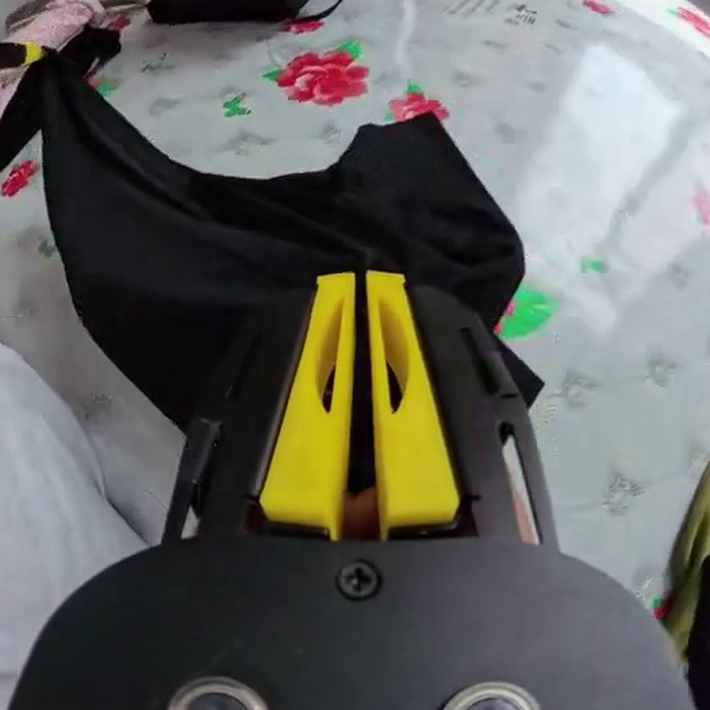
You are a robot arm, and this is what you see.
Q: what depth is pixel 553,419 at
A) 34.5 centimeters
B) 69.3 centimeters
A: A
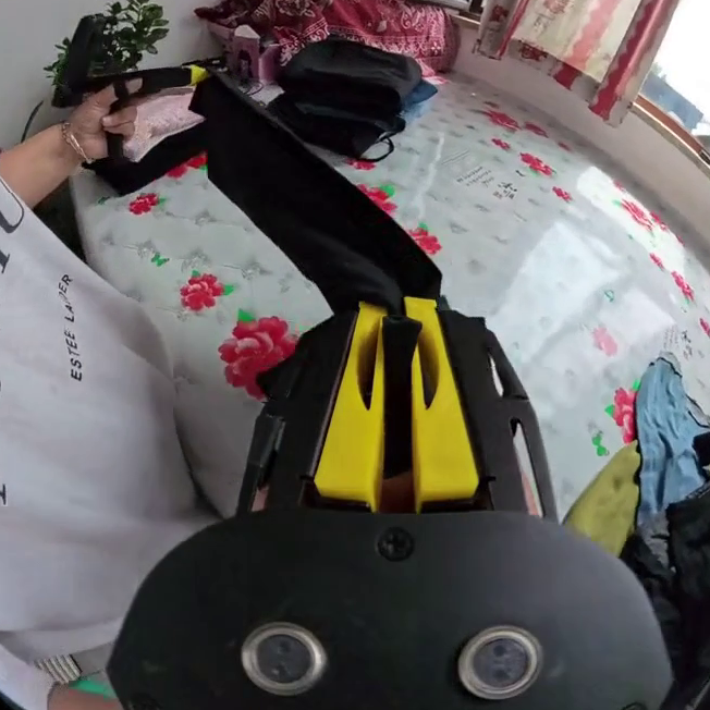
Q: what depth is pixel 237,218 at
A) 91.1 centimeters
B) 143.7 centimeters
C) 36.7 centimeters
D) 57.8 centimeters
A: D
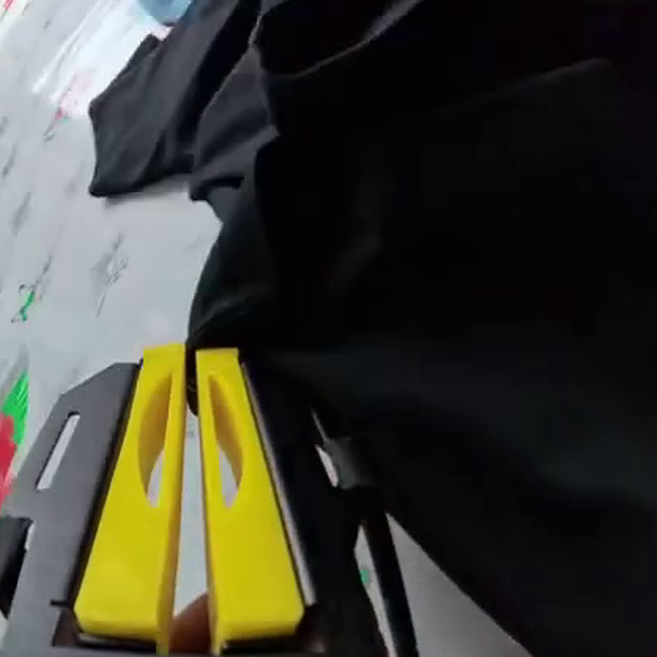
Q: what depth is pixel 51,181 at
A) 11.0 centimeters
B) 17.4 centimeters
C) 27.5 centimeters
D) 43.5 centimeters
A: D
